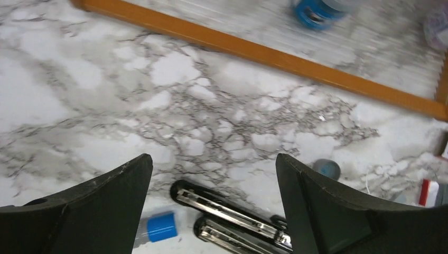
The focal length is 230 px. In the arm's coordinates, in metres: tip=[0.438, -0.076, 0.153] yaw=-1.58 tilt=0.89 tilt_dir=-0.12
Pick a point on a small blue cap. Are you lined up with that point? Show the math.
Small blue cap: at (162, 230)
Spot straight below the gripper: (203, 145)
Gap right in the picture: about -0.048 m
Gap up in the picture: about -0.094 m
Picture right, in the arm's axes = (cos(yaw), sin(yaw)) = (cos(-1.58), sin(-1.58)) = (-0.009, -1.000)
Picture up, in the arm's axes = (-sin(yaw), cos(yaw)) = (1.000, -0.009)
Move = gap right * picture right + gap up * picture up = -0.048 * (-0.009, -1.000) + (-0.094) * (1.000, -0.009) = (-0.094, 0.049) m
Goal = tip + move = (0.438, -0.076) + (-0.094, 0.049) = (0.344, -0.027) m
Distance to move = sqrt((-0.094)^2 + 0.049^2) = 0.106 m
Lined up (within 0.02 m)? 0.106 >= 0.02, so no
